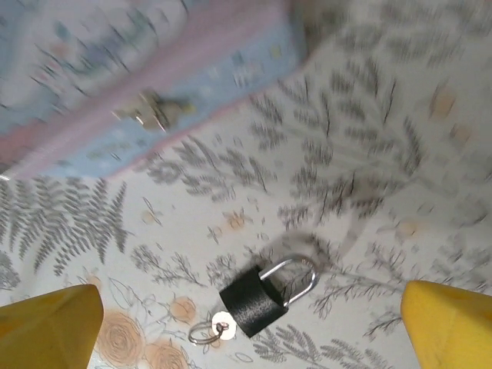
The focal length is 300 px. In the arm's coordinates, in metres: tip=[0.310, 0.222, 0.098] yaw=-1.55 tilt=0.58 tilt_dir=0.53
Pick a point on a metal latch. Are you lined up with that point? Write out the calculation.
Metal latch: at (146, 113)
Where the gripper would land: (295, 252)
Error right in the picture ~ -0.062 m
Error up in the picture ~ 0.074 m
Picture right, in the arm's axes = (cos(yaw), sin(yaw)) = (cos(-1.55), sin(-1.55)) = (0.021, -1.000)
Picture up, in the arm's axes = (-sin(yaw), cos(yaw)) = (1.000, 0.021)
Move = error right * picture right + error up * picture up = -0.062 * (0.021, -1.000) + 0.074 * (1.000, 0.021) = (0.073, 0.064) m
New position = tip + move = (0.310, 0.222) + (0.073, 0.064) = (0.383, 0.286) m
Distance to move = sqrt(0.073**2 + 0.064**2) = 0.097 m
Lined up (within 0.02 m)? 0.097 >= 0.02, so no
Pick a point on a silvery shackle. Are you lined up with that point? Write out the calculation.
Silvery shackle: at (298, 274)
Where the gripper would land: (295, 252)
Error right in the picture ~ 0.002 m
Error up in the picture ~ -0.013 m
Picture right, in the arm's axes = (cos(yaw), sin(yaw)) = (cos(-1.55), sin(-1.55)) = (0.021, -1.000)
Picture up, in the arm's axes = (-sin(yaw), cos(yaw)) = (1.000, 0.021)
Move = error right * picture right + error up * picture up = 0.002 * (0.021, -1.000) + (-0.013) * (1.000, 0.021) = (-0.013, -0.002) m
New position = tip + move = (0.310, 0.222) + (-0.013, -0.002) = (0.297, 0.220) m
Distance to move = sqrt((-0.013)**2 + (-0.002)**2) = 0.013 m
Lined up (within 0.02 m)? 0.013 < 0.02, so yes
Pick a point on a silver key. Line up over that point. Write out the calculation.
Silver key: at (224, 323)
Where the gripper would land: (295, 252)
Error right in the picture ~ -0.046 m
Error up in the picture ~ -0.046 m
Picture right, in the arm's axes = (cos(yaw), sin(yaw)) = (cos(-1.55), sin(-1.55)) = (0.021, -1.000)
Picture up, in the arm's axes = (-sin(yaw), cos(yaw)) = (1.000, 0.021)
Move = error right * picture right + error up * picture up = -0.046 * (0.021, -1.000) + (-0.046) * (1.000, 0.021) = (-0.047, 0.045) m
New position = tip + move = (0.310, 0.222) + (-0.047, 0.045) = (0.263, 0.267) m
Distance to move = sqrt((-0.047)**2 + 0.045**2) = 0.065 m
Lined up before moving (within 0.02 m)? 0.065 >= 0.02, so no
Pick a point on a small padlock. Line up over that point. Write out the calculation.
Small padlock: at (251, 300)
Where the gripper would land: (295, 252)
Error right in the picture ~ -0.023 m
Error up in the picture ~ -0.026 m
Picture right, in the arm's axes = (cos(yaw), sin(yaw)) = (cos(-1.55), sin(-1.55)) = (0.021, -1.000)
Picture up, in the arm's axes = (-sin(yaw), cos(yaw)) = (1.000, 0.021)
Move = error right * picture right + error up * picture up = -0.023 * (0.021, -1.000) + (-0.026) * (1.000, 0.021) = (-0.026, 0.022) m
New position = tip + move = (0.310, 0.222) + (-0.026, 0.022) = (0.284, 0.244) m
Distance to move = sqrt((-0.026)**2 + 0.022**2) = 0.034 m
Lined up before moving (within 0.02 m)? 0.034 >= 0.02, so no
